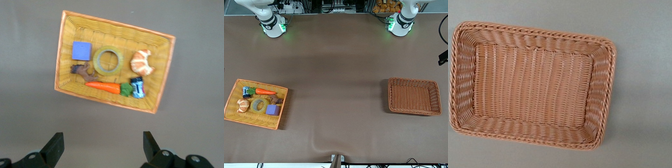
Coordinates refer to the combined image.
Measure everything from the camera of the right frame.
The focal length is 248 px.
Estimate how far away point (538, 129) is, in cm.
58.4
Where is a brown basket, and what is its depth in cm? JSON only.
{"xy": [531, 85], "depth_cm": 58.6}
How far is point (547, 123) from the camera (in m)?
0.603
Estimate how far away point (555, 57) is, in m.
0.571
